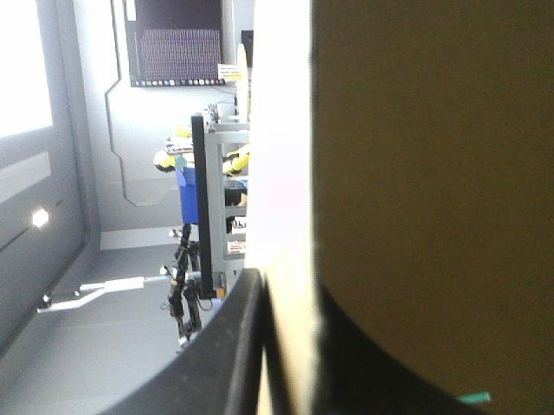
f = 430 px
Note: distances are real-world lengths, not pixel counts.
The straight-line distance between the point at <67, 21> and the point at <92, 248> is 2.57 m.
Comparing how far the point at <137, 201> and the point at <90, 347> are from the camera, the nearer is the point at <90, 347>.
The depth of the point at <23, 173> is 3.89 m.
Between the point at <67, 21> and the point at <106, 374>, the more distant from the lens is the point at <67, 21>.
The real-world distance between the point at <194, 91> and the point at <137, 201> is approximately 1.53 m.
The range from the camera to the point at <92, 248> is 5.19 m.
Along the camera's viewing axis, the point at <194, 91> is 5.04 m out.
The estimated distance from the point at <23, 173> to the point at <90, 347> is 1.68 m.
